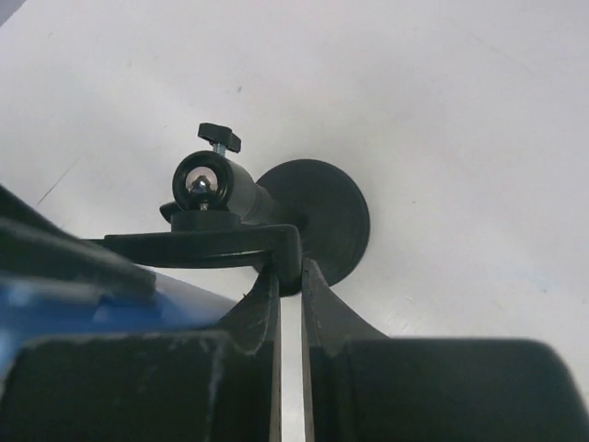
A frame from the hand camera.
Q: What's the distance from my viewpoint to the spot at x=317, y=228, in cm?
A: The depth is 30.3 cm.
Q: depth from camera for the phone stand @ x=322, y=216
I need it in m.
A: 0.303 m from the camera.
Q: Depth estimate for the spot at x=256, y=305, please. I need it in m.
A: 0.096 m.
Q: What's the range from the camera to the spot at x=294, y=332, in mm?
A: It's about 301 mm away.
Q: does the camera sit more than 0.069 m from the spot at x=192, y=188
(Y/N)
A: Y.
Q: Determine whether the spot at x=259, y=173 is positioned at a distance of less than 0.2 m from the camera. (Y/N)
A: N.
